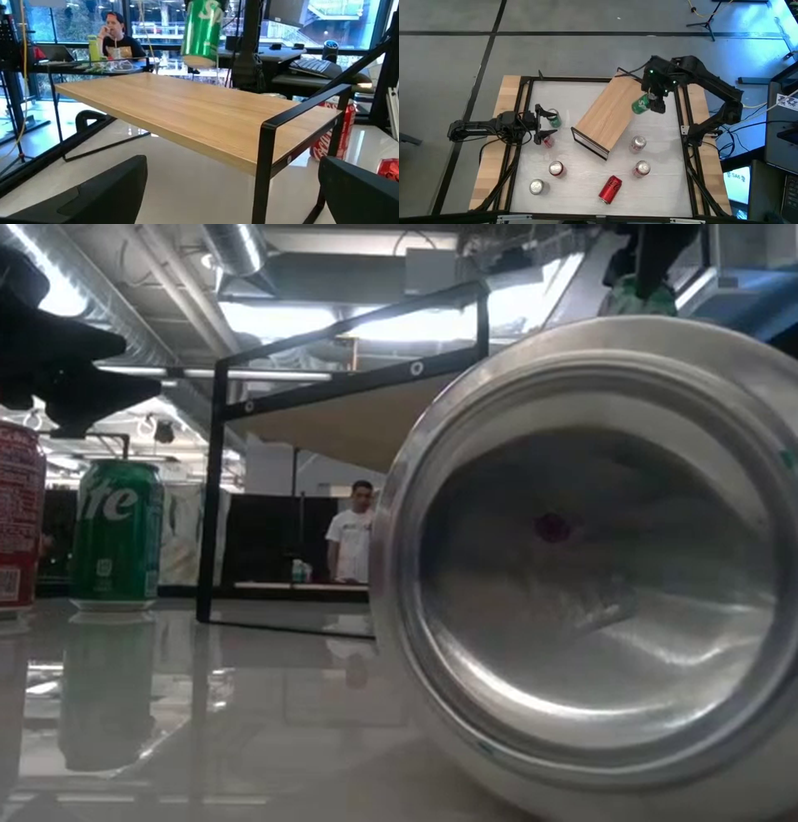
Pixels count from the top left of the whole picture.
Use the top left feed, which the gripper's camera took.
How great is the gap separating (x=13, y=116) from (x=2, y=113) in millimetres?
1031

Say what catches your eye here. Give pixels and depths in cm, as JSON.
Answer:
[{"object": "can", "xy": [203, 25], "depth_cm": 43.9}, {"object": "board", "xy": [184, 109], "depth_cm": 32.9}]

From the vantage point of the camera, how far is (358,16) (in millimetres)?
2790

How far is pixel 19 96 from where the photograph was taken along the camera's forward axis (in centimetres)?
243.4

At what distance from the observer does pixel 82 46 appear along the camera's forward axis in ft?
8.573

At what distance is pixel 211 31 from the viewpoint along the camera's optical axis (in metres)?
0.442

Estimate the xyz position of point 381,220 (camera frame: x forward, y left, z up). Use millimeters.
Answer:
(68, -50, -30)

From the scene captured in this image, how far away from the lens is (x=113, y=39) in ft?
7.475

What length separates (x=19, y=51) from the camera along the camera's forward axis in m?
2.041

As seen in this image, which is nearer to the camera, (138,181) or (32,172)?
(138,181)

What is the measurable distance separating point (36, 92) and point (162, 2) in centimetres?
215.0

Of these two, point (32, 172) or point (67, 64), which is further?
point (67, 64)

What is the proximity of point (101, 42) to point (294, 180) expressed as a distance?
2208mm

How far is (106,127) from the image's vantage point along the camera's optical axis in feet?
2.137

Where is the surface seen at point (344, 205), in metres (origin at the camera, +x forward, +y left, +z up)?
(0.085, -0.050, -0.032)

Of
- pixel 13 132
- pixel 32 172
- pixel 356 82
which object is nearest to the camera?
pixel 32 172

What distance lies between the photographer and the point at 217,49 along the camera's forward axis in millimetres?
453

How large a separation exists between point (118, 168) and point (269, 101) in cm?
31.1
